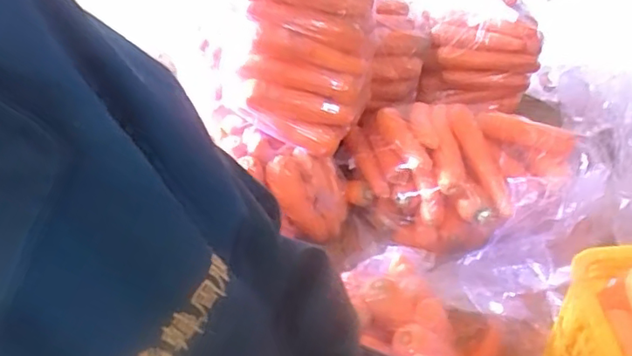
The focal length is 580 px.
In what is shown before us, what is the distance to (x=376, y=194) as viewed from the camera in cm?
108.1

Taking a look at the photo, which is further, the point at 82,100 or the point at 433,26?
the point at 433,26

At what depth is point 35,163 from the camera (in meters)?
0.172

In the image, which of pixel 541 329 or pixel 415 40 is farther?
pixel 415 40

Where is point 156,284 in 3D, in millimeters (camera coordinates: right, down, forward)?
(-54, 36, 198)

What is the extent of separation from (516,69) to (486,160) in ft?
0.812

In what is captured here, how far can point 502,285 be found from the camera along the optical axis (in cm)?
100.5

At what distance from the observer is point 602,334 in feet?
2.214

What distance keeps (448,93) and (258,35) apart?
0.486m

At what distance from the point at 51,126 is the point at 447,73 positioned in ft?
3.741

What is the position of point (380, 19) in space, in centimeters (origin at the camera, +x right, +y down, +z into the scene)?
(13.6, -33.5, 122.9)

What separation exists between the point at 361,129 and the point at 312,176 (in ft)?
0.508

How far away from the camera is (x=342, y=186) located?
3.670ft

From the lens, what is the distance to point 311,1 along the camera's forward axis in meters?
0.986

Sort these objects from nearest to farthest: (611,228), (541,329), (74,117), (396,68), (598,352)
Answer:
1. (74,117)
2. (598,352)
3. (541,329)
4. (611,228)
5. (396,68)

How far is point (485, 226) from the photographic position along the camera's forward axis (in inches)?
39.96

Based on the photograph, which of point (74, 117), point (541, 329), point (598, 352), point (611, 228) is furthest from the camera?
point (611, 228)

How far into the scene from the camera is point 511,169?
1070 mm

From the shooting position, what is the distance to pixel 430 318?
0.812m

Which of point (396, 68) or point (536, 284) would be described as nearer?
point (536, 284)

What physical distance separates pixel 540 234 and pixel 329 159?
1.271ft

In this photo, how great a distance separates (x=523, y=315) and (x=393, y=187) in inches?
12.16

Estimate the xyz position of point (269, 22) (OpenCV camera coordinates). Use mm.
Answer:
(-78, -259, 967)
